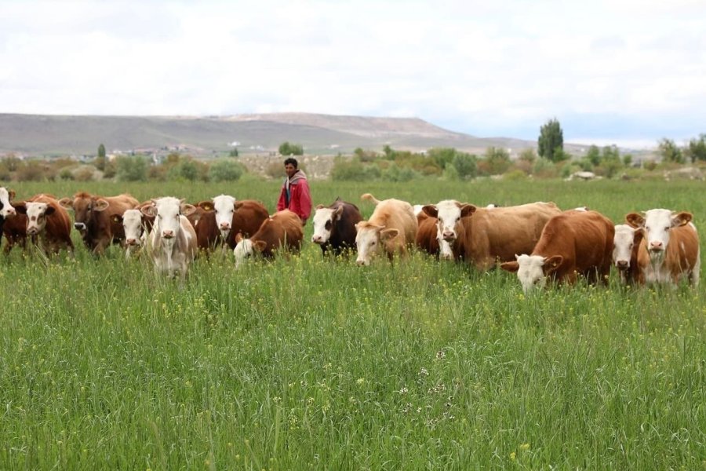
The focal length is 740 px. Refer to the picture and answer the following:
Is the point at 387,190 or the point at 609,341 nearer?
the point at 609,341

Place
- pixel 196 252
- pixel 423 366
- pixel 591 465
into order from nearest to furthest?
pixel 591 465 < pixel 423 366 < pixel 196 252

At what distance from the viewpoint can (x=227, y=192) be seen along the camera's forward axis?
96.0 ft

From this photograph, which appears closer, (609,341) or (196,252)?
(609,341)

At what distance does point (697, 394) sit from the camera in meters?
5.75

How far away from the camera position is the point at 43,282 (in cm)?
911

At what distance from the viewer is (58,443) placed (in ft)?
15.1

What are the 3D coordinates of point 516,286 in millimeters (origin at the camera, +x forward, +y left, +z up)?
(9383, -2065, -639)

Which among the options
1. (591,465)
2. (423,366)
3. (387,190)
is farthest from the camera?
(387,190)

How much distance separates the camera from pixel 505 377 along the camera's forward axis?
5.96 m

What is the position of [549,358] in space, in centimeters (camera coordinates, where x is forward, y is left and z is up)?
(633, -167, -105)

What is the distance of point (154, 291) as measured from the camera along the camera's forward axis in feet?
29.2

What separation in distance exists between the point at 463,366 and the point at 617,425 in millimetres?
1371

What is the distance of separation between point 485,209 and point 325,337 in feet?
19.6

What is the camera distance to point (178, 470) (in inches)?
177

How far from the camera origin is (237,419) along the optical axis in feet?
17.2

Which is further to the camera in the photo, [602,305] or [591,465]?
[602,305]

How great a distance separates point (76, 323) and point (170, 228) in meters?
3.05

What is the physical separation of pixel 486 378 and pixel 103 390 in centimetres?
306

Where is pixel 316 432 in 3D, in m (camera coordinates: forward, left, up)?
(5.14, 0.25, -1.36)

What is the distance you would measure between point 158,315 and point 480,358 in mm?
3422

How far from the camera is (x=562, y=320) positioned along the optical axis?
27.0 ft

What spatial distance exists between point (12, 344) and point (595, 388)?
16.8 feet
